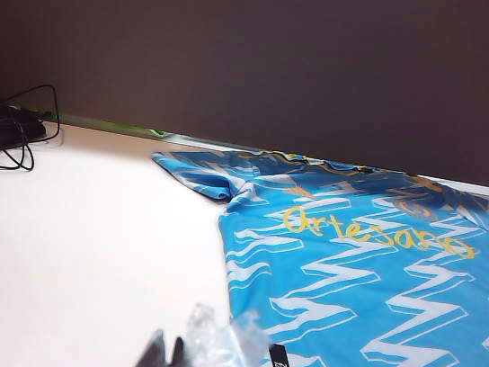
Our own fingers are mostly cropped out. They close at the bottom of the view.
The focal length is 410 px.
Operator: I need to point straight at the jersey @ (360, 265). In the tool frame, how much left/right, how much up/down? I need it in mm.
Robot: 183 right, then 233 down
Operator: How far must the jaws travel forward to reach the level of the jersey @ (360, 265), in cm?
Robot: 31.3
